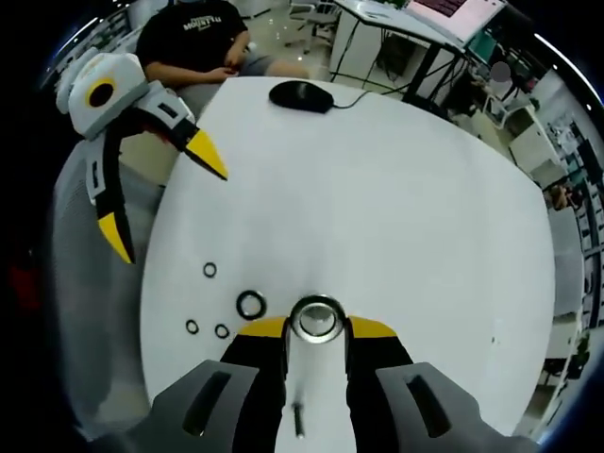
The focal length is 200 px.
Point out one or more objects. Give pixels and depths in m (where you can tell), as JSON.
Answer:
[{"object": "large washer", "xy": [319, 319]}, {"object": "black mouse", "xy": [299, 95], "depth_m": 0.278}]

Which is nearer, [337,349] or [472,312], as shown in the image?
[337,349]

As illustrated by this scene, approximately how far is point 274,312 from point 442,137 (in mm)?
444

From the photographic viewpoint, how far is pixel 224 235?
0.227 m

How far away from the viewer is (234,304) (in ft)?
0.677

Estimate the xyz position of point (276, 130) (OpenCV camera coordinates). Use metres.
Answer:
(-0.050, -0.153, 0.276)

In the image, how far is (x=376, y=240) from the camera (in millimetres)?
243

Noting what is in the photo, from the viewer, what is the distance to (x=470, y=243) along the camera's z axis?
258 mm

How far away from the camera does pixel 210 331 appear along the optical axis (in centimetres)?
19.3

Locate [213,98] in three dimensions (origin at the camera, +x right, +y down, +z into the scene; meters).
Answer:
(-0.184, -0.254, 0.292)

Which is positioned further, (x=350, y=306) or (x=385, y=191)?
(x=385, y=191)

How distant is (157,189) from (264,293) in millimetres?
216

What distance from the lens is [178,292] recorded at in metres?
0.201

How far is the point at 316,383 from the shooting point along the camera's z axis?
0.616ft

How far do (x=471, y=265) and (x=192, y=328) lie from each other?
1.367 feet

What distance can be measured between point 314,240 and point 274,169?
0.110 meters

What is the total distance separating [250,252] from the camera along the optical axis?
0.224 metres
